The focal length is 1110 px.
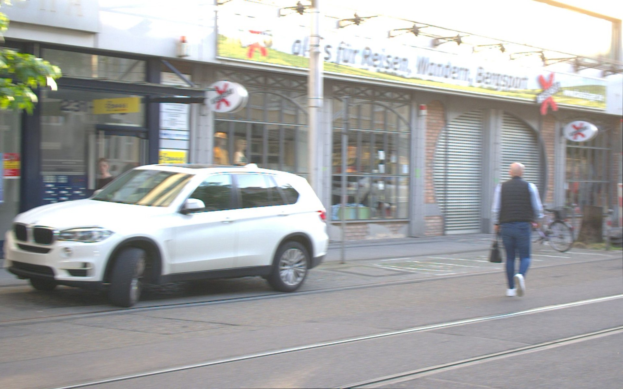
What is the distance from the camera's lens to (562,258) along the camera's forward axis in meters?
24.1

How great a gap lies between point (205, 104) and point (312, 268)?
197 inches

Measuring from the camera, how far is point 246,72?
2183cm

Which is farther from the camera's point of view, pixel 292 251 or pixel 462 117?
pixel 462 117

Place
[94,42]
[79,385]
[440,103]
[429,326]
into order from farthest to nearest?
[440,103] → [94,42] → [429,326] → [79,385]

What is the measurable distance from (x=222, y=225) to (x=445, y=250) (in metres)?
11.9

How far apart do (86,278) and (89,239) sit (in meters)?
0.46

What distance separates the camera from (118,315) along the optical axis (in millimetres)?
13573

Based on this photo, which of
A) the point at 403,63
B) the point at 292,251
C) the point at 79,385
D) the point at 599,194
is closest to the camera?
the point at 79,385

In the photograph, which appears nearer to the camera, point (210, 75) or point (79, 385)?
point (79, 385)

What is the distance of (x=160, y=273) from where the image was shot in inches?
548

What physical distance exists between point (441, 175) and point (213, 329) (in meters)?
16.5

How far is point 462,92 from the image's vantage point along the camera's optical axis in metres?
27.7

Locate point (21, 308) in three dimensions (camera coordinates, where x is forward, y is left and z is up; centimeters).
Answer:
(1357, 351, -143)

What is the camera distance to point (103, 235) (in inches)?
523

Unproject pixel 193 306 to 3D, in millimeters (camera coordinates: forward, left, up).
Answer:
(14551, 1520, -1512)

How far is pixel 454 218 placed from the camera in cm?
2863

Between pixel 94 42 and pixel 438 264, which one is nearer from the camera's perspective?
pixel 94 42

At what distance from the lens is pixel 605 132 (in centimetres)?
3272

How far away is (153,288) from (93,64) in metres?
7.71

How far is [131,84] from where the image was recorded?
21.2 m

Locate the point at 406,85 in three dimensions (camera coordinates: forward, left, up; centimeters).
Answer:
(2585, -226, 242)

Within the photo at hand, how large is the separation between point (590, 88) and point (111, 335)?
2398 cm
